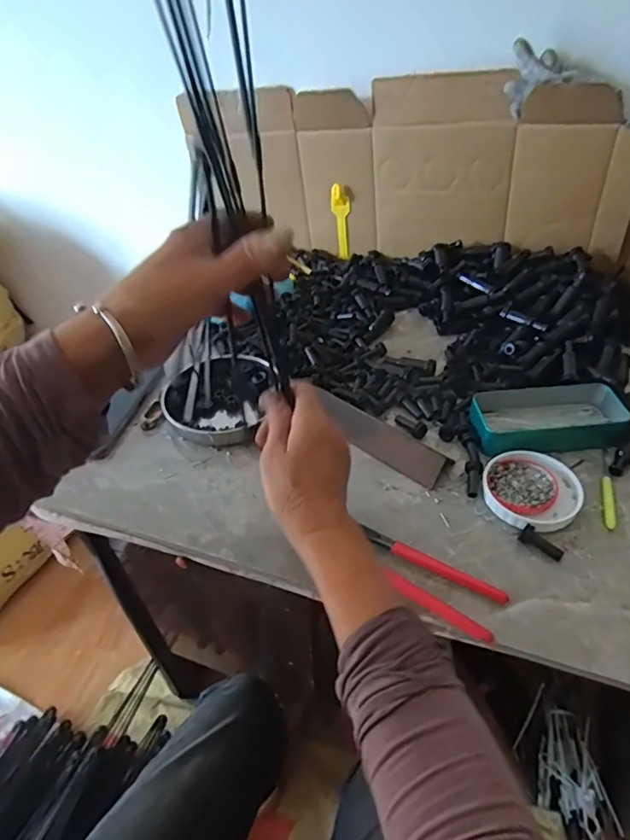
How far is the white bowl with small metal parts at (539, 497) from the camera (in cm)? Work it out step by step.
Edge pixels: (483, 492), (584, 492)
True span ≈ 10.0 cm
Apparent span = 584 - 483 = 101 px
Focal length ≈ 510 px
Depth = focal length * true span / apparent span = 510 * 10.0 / 101 = 50.5 cm
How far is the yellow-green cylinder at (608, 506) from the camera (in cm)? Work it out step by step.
Edge pixels: (606, 476), (611, 531)
True span ≈ 5.3 cm
Apparent span = sqrt((611 - 606)^2 + (531 - 476)^2) = 55 px
Depth = focal length * true span / apparent span = 510 * 5.3 / 55 = 49.1 cm
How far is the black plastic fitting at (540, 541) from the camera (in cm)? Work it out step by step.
Edge pixels: (521, 530), (560, 561)
True span ≈ 4.4 cm
Apparent span = sqrt((560 - 521)^2 + (561 - 530)^2) = 50 px
Depth = focal length * true span / apparent span = 510 * 4.4 / 50 = 44.9 cm
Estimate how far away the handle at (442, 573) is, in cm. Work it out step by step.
Edge pixels: (391, 545), (509, 601)
True span ≈ 11.2 cm
Apparent span = sqrt((509 - 391)^2 + (601 - 545)^2) = 131 px
Depth = focal length * true span / apparent span = 510 * 11.2 / 131 = 43.6 cm
